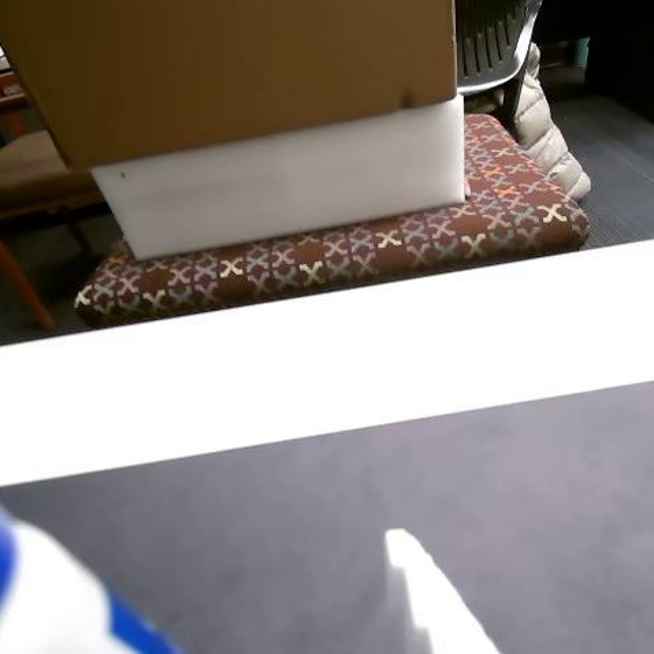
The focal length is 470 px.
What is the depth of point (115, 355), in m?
0.21
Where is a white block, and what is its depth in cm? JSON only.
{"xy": [278, 177], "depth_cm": 51.7}
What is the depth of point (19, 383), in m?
0.20
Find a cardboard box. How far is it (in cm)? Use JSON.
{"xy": [223, 67], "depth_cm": 44.3}
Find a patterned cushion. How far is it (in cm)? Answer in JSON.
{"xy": [333, 249], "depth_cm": 53.0}
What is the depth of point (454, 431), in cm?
14.9
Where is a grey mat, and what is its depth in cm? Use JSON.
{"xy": [537, 505], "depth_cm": 12.7}
